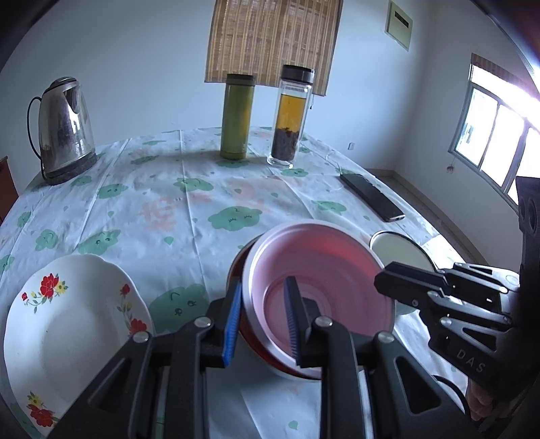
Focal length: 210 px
Question: The green flask at <236, 118> or the red bowl at <256, 347>, which one's closer?
Answer: the red bowl

Question: whats closer to the camera the pink bowl at <317, 270> or the flowered tablecloth at <188, 216>
Answer: the pink bowl

Question: The black phone at <371, 197> is further than the spot at <158, 190> by how much in centimeters? No need to be exact.
Answer: 8cm

Question: Give me the depth of the spot at <232, 379>. (Unit: centimeters) No need to be exact.
Answer: 13cm

